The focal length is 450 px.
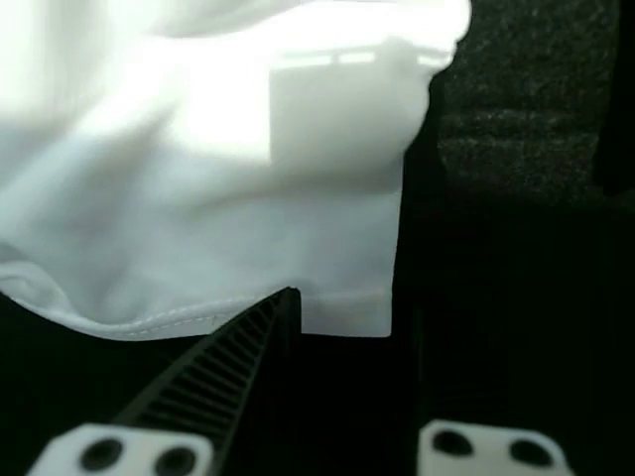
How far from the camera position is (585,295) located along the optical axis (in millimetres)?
146

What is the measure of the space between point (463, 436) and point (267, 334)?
2.02 inches

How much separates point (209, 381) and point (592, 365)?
5.43 inches

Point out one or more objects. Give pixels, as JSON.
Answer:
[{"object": "white shirt", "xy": [229, 169]}]

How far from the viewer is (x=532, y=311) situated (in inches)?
5.92

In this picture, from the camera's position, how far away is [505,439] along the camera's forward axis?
0.244 ft

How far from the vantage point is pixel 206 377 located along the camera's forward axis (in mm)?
95

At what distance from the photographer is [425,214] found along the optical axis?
134mm

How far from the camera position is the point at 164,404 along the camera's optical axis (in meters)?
0.088

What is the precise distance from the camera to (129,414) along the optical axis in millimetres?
85

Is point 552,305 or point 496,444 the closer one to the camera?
point 496,444

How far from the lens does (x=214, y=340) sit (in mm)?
107

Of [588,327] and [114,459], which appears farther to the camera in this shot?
[588,327]

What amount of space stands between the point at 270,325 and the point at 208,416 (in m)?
0.032

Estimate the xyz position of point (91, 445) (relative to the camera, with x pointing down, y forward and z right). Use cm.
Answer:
(3.5, 7.3, -3.6)

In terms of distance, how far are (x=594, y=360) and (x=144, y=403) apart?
15.0 cm

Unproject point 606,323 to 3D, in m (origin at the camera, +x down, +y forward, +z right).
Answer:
(0.031, 0.150, 0.097)
